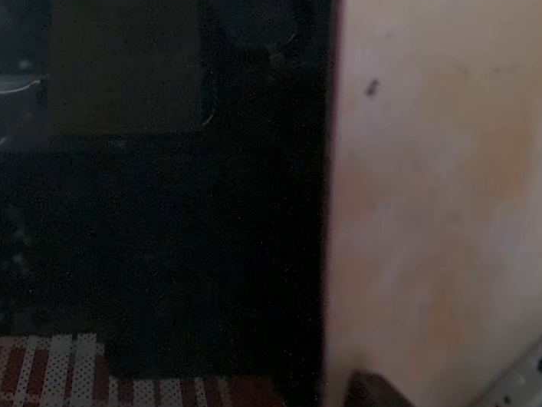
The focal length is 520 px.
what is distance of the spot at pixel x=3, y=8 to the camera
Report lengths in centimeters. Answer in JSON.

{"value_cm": 5.6}

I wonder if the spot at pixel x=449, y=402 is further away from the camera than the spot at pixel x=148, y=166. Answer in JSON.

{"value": true}

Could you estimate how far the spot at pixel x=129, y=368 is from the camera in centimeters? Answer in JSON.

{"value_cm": 8.4}

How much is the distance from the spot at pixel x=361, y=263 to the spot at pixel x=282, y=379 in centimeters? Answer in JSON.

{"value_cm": 2.2}

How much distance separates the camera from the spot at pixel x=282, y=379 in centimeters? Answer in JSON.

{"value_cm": 9.3}

